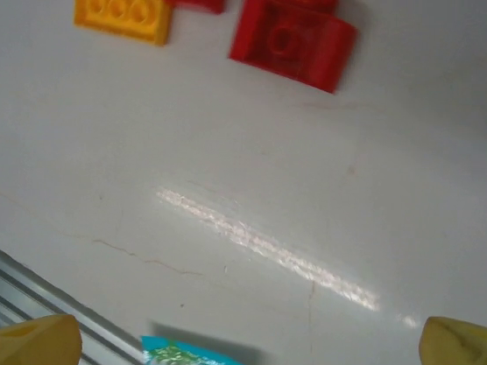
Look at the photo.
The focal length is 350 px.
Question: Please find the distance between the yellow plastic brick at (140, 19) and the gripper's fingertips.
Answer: 7.8 inches

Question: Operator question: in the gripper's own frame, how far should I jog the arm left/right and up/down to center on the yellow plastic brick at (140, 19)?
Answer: left 2.6 inches, up 3.2 inches

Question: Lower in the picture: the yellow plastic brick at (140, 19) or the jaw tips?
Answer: the jaw tips

